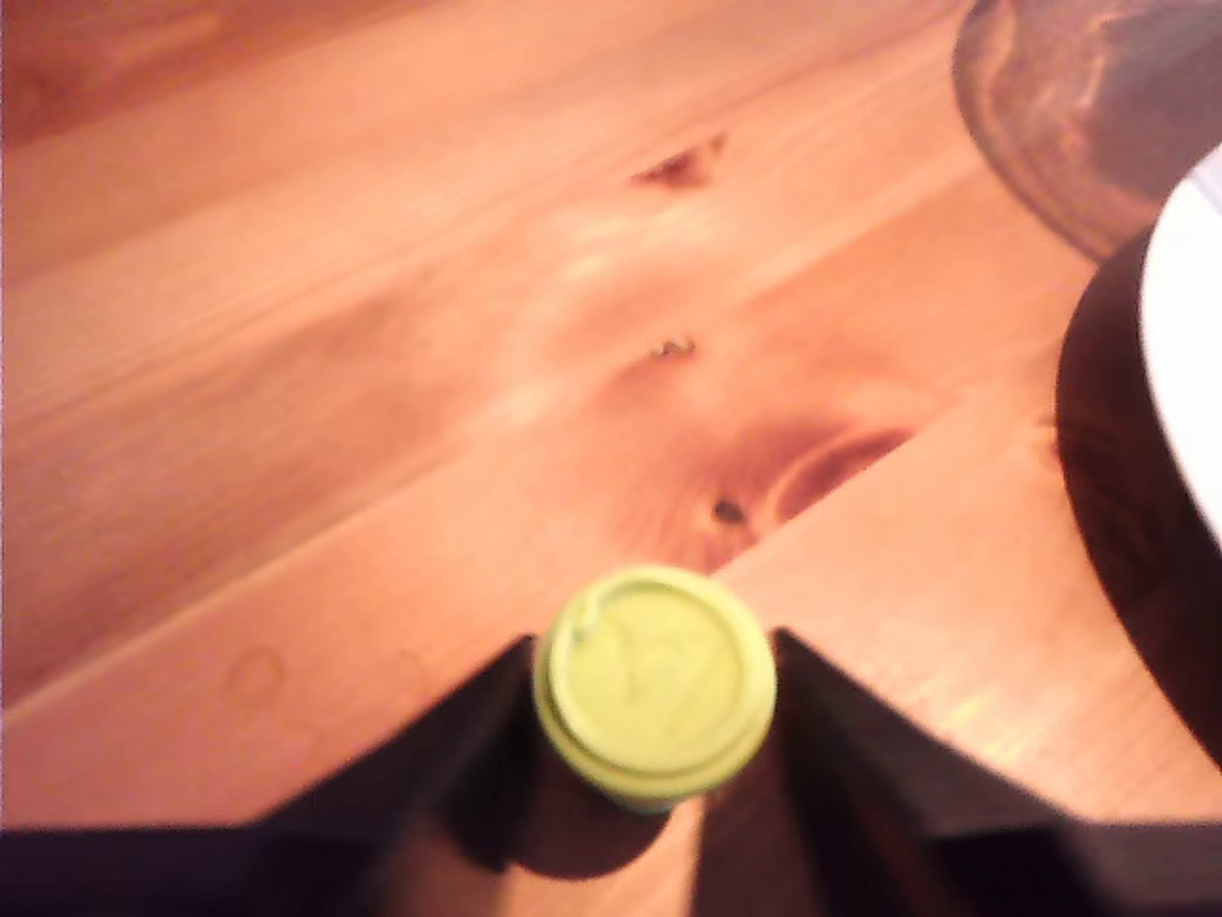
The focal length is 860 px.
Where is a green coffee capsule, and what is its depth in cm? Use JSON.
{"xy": [655, 681], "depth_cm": 10.7}
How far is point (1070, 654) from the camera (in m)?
0.144
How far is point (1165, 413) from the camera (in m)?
0.147
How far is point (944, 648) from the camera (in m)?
0.144
